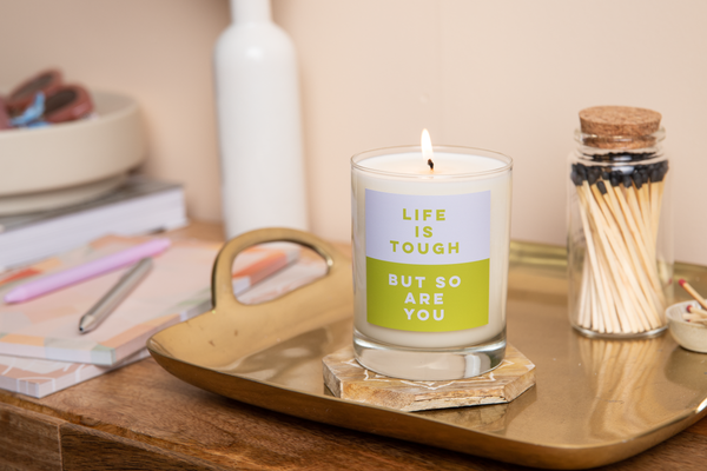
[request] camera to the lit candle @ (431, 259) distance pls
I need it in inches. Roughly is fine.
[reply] 20
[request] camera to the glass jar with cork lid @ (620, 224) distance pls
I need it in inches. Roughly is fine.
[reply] 23
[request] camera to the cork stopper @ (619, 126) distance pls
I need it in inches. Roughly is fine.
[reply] 23
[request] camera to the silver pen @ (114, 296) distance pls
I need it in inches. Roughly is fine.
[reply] 26
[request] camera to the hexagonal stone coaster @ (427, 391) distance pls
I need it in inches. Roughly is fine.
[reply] 20
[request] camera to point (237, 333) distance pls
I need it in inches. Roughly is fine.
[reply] 24
